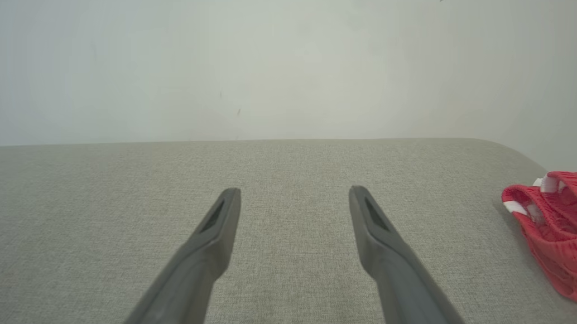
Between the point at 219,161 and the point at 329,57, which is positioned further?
the point at 329,57

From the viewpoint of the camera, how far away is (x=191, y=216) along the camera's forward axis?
264 millimetres

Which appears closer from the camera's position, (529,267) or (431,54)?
(529,267)

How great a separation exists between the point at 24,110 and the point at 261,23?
0.560 m

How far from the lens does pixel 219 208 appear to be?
0.101 metres

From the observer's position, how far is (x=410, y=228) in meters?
0.239

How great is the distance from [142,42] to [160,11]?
0.068 m

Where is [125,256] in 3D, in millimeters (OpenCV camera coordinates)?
(-134, 78, 224)

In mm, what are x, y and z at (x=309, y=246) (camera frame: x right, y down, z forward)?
(18, 72, 225)

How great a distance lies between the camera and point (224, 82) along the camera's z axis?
57.2 centimetres

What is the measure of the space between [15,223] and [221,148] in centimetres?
23.8

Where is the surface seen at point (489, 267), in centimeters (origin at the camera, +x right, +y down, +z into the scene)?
(16.0, 8.4, 19.7)

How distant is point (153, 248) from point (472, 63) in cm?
61.1

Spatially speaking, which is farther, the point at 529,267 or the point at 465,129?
the point at 465,129

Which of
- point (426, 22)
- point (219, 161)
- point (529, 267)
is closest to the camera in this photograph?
point (529, 267)

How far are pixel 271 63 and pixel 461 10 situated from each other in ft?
1.164

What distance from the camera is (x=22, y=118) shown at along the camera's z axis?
0.629 metres

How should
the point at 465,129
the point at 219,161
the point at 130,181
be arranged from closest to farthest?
the point at 130,181 → the point at 219,161 → the point at 465,129

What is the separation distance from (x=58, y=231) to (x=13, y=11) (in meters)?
0.546

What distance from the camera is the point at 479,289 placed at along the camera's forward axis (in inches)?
7.18

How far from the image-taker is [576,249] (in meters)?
0.162

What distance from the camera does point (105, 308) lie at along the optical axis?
7.28 inches

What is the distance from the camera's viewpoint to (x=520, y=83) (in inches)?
20.55
